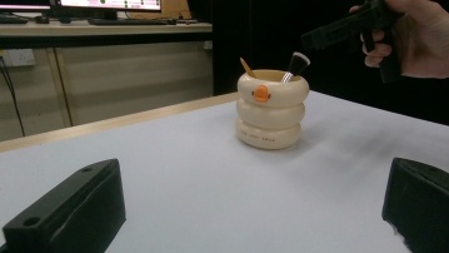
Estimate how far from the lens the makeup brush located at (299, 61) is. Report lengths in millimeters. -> 390 mm
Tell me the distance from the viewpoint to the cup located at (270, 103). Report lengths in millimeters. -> 359 mm
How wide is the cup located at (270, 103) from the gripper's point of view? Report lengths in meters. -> 0.096 m
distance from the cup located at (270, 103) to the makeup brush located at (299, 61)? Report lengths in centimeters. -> 8.6 cm
